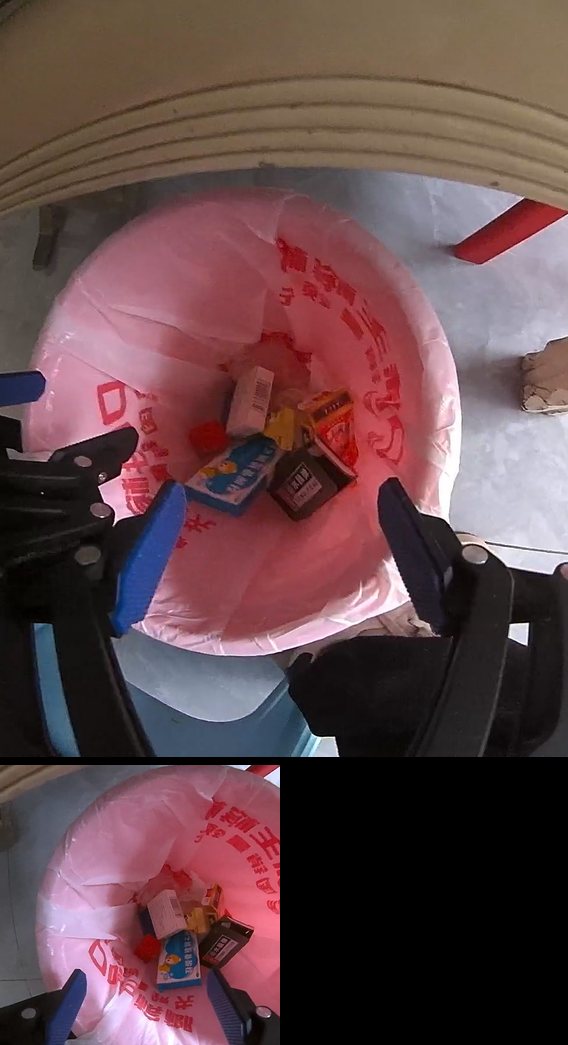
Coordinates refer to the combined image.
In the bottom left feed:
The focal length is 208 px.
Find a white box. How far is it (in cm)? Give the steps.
Position in the image: (166, 914)
Endpoints: (159, 893), (172, 934)
Apparent size = sqrt((172 - 159)^2 + (934 - 893)^2) = 43 px
Physical size ≈ 6.6 cm
Distance = focal length * physical size / apparent size = 208 * 6.6 / 43 = 31.9 cm
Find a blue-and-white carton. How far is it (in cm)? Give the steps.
Position in the image: (179, 961)
Endpoints: (158, 961), (198, 958)
Apparent size = sqrt((198 - 158)^2 + (961 - 958)^2) = 40 px
Physical size ≈ 5.8 cm
Distance = focal length * physical size / apparent size = 208 * 5.8 / 40 = 30.2 cm
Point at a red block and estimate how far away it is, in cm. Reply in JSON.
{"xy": [147, 948], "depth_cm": 30.9}
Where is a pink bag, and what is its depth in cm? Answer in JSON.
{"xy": [114, 865], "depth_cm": 19.2}
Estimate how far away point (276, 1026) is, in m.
0.060
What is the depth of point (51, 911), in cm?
13.1
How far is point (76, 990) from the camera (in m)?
0.099
